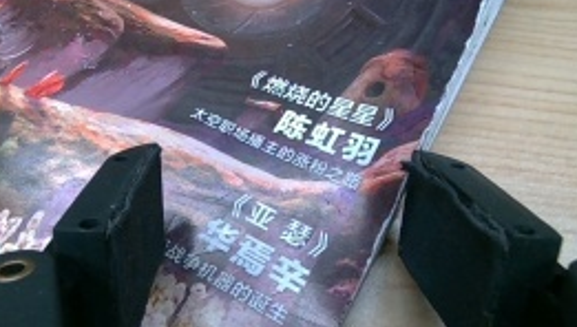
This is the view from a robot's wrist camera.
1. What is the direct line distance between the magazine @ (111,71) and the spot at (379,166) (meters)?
0.079
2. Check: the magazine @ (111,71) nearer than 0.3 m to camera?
yes
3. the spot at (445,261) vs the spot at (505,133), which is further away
spot at (505,133)
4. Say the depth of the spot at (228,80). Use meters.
0.125
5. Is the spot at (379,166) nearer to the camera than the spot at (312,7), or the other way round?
spot at (379,166)
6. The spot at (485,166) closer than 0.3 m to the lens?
yes
